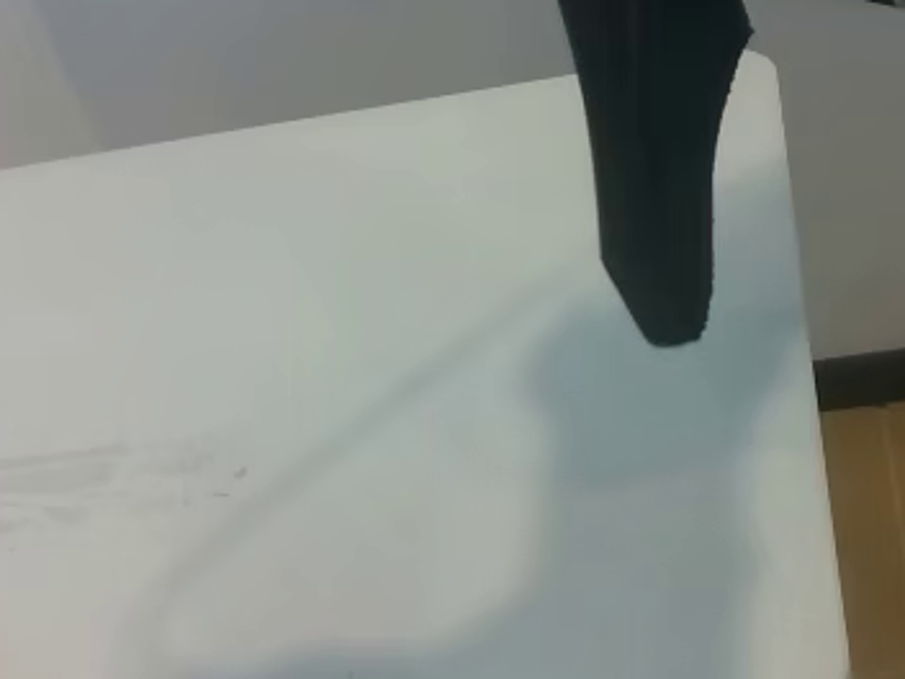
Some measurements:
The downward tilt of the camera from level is 36 deg.
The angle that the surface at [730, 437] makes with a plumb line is 90 deg.
